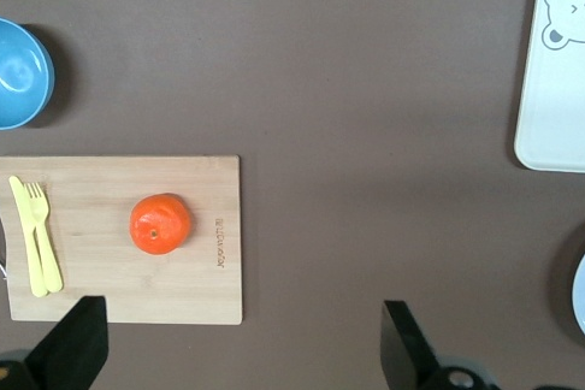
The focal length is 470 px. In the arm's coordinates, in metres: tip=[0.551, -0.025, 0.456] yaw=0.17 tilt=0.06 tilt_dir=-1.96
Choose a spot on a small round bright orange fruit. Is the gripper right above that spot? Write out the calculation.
Small round bright orange fruit: at (159, 222)
Where the gripper would land: (277, 149)
Gap right in the image ≈ -0.144 m
Gap up in the image ≈ -0.079 m
Image right, in the arm's axes = (cos(yaw), sin(yaw)) = (cos(0.17), sin(0.17)) = (0.986, 0.169)
Image up, in the arm's axes = (-sin(yaw), cos(yaw)) = (-0.169, 0.986)
Move = gap right × image right + gap up × image up = -0.144 × (0.986, 0.169) + (-0.079) × (-0.169, 0.986) = (-0.129, -0.102) m
Target = tip + move = (0.551, -0.025) + (-0.129, -0.102) = (0.422, -0.127) m
Length of the move = √((-0.129)² + (-0.102)²) = 0.164 m
Lined up (within 0.02 m)? 0.164 ≥ 0.02, so no
